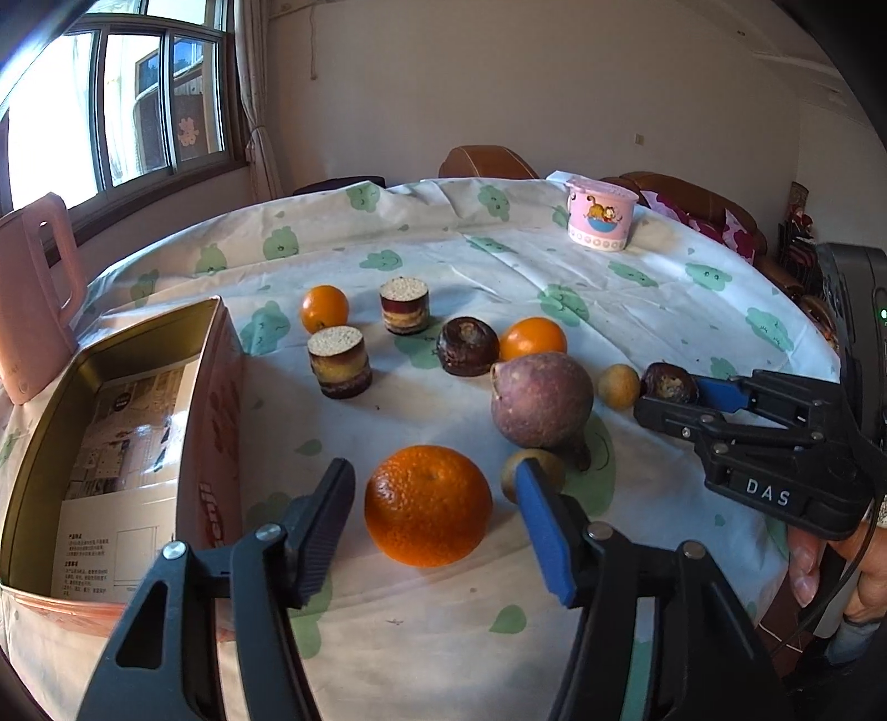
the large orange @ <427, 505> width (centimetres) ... 4
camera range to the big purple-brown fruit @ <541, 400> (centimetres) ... 13
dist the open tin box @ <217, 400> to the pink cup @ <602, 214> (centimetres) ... 44
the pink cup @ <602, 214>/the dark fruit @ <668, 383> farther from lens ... pink cup
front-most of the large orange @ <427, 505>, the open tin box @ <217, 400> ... large orange
